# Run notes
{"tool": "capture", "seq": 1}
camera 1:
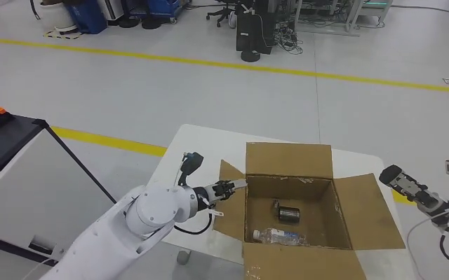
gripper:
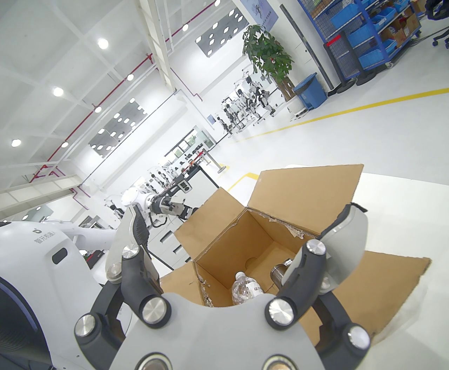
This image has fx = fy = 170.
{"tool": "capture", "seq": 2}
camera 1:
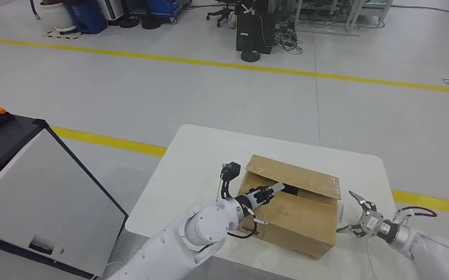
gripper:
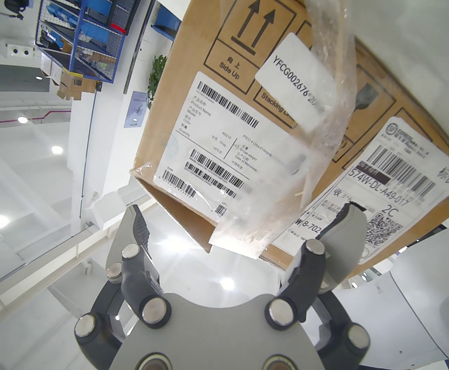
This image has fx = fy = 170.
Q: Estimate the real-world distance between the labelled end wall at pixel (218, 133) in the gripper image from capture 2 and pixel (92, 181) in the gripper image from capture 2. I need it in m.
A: 4.43m
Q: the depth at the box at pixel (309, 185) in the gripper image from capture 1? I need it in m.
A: 0.33m
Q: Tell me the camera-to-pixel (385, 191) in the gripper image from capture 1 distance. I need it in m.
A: 0.42m
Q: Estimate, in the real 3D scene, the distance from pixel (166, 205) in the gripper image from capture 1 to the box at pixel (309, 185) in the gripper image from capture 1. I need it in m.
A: 0.40m
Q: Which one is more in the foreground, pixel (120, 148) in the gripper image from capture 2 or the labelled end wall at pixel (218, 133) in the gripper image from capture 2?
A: the labelled end wall at pixel (218, 133) in the gripper image from capture 2
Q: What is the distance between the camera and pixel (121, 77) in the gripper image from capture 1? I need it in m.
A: 5.07m
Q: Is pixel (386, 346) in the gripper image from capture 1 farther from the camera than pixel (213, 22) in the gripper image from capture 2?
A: yes
